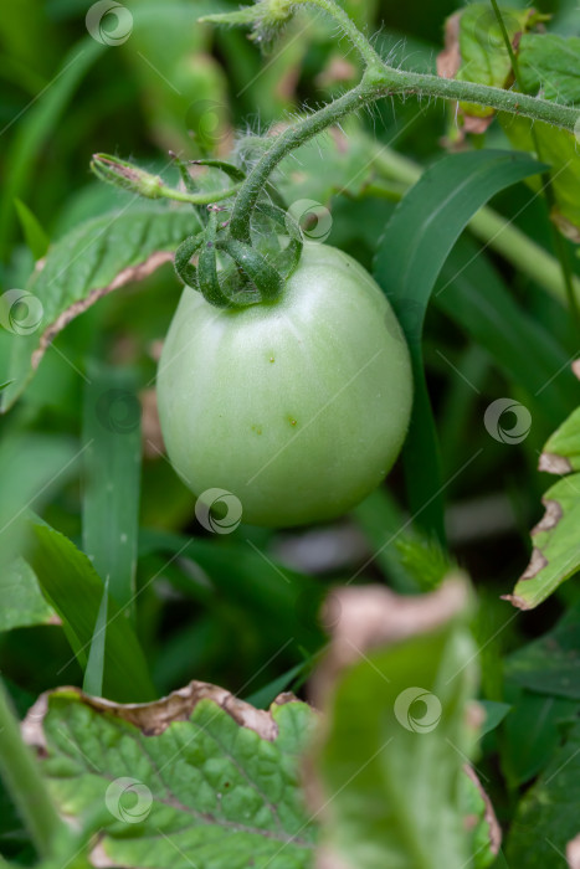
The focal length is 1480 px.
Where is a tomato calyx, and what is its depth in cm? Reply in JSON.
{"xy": [241, 258], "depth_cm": 31.2}
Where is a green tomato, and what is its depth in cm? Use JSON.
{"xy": [287, 392], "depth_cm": 31.1}
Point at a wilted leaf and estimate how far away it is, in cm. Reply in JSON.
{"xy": [180, 776], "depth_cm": 28.4}
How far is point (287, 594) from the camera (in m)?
0.403
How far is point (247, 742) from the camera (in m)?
0.286
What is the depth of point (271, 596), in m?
0.402
